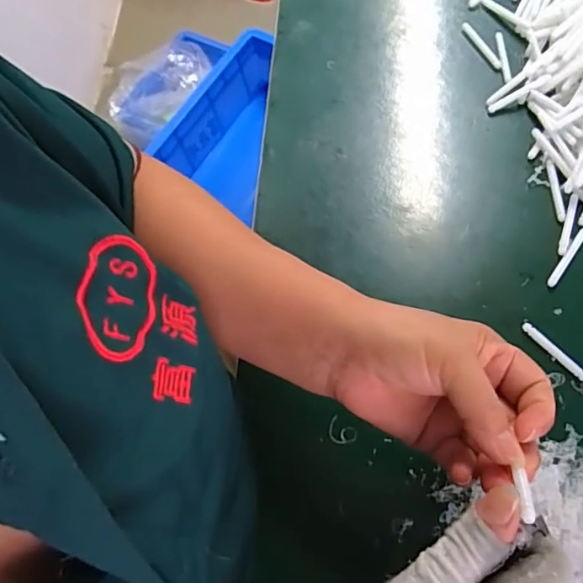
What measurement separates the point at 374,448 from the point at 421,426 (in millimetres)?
66

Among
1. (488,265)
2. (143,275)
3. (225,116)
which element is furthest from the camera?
(225,116)

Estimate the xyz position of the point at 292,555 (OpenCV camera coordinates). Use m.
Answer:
(0.001, 0.171, 0.324)

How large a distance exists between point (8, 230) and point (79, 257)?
0.024 meters

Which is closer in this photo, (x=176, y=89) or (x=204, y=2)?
(x=176, y=89)

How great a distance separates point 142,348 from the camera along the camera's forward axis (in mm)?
220

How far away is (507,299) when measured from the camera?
382mm

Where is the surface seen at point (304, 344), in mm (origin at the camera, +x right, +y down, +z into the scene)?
(9, 31, 295)

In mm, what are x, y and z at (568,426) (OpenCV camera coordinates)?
(191, 93, 329)

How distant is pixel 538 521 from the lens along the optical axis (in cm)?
21.2

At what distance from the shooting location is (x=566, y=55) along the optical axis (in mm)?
454

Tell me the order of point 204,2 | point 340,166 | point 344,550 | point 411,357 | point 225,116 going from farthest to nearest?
point 204,2 → point 225,116 → point 340,166 → point 344,550 → point 411,357

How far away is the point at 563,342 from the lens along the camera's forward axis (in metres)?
0.361

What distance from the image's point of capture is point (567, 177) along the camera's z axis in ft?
1.360

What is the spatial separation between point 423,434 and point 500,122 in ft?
1.007

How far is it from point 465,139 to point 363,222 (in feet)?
0.402

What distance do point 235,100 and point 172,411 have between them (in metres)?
0.899

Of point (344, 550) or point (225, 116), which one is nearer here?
point (344, 550)

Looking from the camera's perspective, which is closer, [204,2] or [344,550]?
[344,550]

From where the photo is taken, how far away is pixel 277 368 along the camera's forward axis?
314 millimetres

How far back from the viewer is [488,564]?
0.689 feet

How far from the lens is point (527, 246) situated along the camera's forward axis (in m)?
0.401

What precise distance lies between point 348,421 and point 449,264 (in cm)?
14.4
